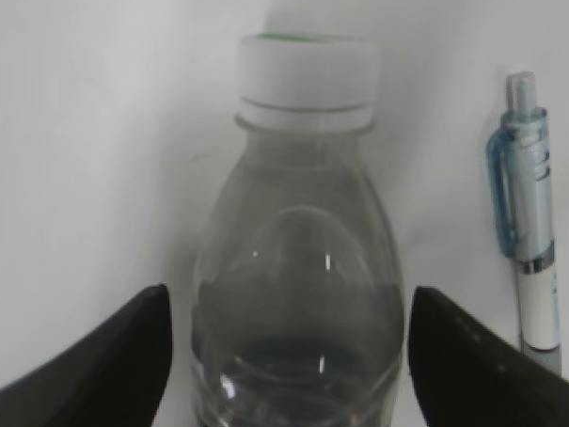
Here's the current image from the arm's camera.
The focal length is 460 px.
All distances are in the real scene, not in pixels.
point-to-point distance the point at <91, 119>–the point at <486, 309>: 14.4 centimetres.
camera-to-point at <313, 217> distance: 14.5 centimetres.
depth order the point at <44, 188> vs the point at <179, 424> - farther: The point at <179, 424>.
